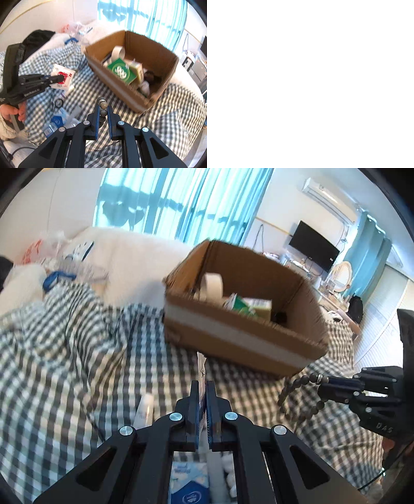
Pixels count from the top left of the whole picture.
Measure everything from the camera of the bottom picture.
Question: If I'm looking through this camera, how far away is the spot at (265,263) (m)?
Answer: 0.311 m.

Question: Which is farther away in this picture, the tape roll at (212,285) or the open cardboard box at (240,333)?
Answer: The tape roll.

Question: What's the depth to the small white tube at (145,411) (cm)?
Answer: 18.7 cm.

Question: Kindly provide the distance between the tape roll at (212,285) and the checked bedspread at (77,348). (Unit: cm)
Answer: 25.8 cm.

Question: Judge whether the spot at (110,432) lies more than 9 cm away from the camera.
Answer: Yes.

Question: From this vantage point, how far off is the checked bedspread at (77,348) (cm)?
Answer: 20.2 cm.

